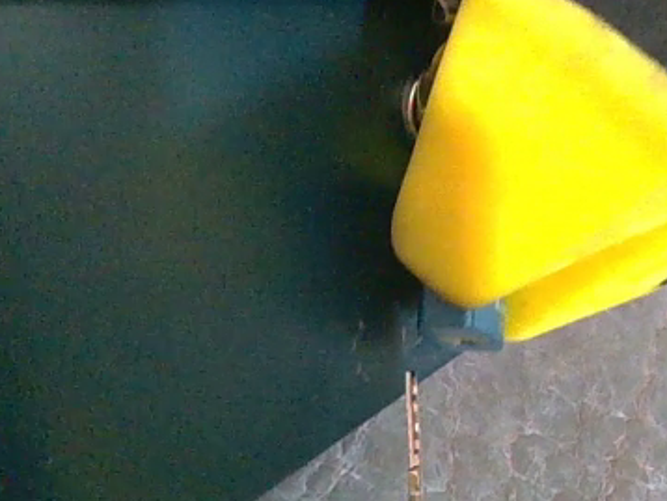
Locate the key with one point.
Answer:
[414,462]

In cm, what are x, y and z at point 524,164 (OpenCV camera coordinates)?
(2.1, -0.9, 8.1)

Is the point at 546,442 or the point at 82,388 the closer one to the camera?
the point at 82,388

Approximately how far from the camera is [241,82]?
0.087 meters

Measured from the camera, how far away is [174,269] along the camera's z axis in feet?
0.288

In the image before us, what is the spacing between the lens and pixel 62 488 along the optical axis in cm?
8.3

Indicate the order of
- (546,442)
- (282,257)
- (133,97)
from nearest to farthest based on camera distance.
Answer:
1. (133,97)
2. (282,257)
3. (546,442)

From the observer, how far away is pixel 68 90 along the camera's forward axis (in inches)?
2.81

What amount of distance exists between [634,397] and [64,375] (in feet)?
0.812

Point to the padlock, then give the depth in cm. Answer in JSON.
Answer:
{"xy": [457, 323], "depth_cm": 9.3}

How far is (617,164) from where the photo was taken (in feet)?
0.247

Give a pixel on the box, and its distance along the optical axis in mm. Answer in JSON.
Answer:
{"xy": [99, 230], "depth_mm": 79}

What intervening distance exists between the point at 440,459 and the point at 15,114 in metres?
0.176

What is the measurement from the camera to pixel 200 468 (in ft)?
0.323

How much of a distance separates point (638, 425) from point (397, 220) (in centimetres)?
21.3

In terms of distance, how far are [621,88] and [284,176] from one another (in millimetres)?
43

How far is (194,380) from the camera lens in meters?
0.094

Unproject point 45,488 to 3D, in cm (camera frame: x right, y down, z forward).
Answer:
(-3.2, 2.6, 8.2)

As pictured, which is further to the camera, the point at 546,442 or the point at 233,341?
the point at 546,442

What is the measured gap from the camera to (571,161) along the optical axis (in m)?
0.078
